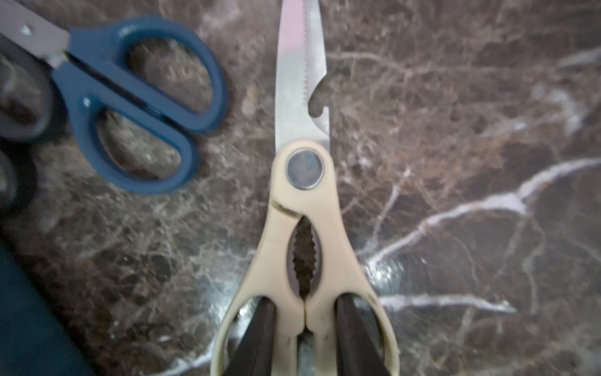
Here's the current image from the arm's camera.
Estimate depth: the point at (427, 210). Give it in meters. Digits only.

0.096

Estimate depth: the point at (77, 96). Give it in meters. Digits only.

0.089

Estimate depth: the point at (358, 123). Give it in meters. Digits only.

0.094

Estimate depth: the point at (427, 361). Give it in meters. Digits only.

0.101

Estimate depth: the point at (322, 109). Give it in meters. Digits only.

0.094

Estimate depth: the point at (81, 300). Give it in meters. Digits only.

0.106

